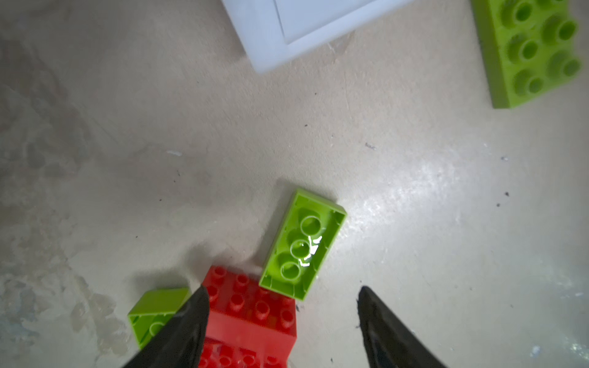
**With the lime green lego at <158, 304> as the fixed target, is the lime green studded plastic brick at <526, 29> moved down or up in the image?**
down

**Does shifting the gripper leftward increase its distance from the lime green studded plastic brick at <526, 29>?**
yes

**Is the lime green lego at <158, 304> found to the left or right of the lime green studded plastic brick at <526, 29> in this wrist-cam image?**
left

